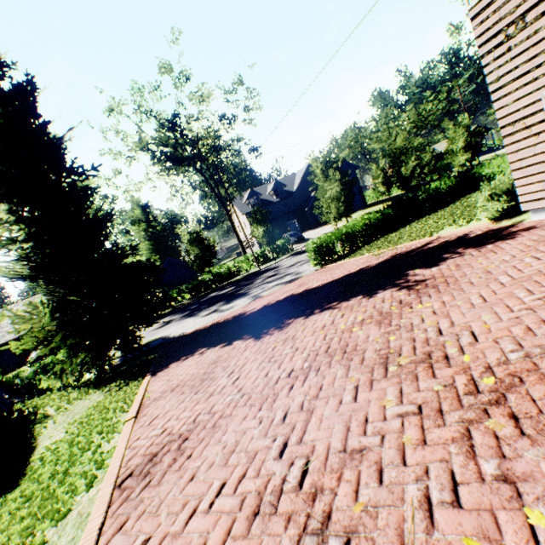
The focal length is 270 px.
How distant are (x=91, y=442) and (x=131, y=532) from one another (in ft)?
10.7

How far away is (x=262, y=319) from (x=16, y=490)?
20.2 ft

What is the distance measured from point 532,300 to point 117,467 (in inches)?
231

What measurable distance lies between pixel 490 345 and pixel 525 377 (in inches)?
24.3

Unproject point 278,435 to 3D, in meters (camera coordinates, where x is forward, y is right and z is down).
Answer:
(3.02, 0.07, 1.80)

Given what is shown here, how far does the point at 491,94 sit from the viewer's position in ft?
19.6

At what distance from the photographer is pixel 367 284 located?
725 cm

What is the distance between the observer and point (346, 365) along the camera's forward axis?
150 inches

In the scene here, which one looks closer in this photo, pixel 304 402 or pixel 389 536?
pixel 389 536

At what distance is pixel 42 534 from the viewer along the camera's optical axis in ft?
9.75

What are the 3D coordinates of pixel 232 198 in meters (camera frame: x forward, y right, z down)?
(37.66, -5.47, -10.18)

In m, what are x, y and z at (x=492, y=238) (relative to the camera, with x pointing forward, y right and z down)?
(6.41, 5.18, -0.79)

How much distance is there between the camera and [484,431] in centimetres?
209

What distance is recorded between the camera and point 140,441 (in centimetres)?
420

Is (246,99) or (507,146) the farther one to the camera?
(246,99)

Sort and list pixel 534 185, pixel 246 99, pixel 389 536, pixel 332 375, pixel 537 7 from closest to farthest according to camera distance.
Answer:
1. pixel 389 536
2. pixel 332 375
3. pixel 537 7
4. pixel 534 185
5. pixel 246 99

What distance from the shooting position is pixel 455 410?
7.79 ft

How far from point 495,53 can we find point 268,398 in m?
8.05

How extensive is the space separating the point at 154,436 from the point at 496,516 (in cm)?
417

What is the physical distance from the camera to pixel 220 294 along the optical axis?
23922mm

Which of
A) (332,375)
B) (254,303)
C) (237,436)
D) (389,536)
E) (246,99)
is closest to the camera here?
(389,536)

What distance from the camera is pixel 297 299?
961 cm
